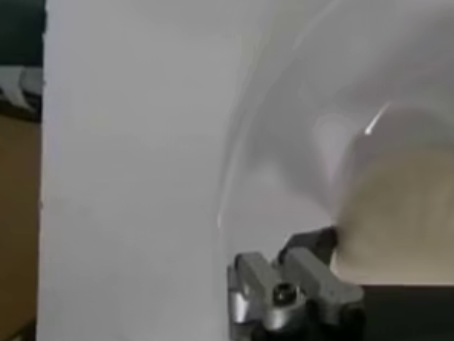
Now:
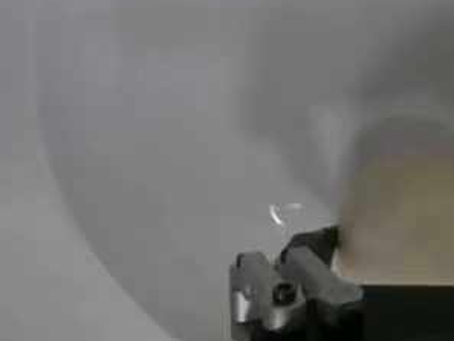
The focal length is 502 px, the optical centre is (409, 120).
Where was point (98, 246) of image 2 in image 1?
out of view
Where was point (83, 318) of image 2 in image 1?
out of view
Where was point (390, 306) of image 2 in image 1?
on the gripper
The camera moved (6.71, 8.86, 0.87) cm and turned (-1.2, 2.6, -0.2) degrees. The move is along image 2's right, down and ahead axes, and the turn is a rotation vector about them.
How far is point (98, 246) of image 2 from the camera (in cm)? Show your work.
Same point in image 1: out of view, so can't triangulate
Depth ≈ 22.7 cm
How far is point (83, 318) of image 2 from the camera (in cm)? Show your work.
Same point in image 1: out of view, so can't triangulate
Depth ≈ 24.0 cm
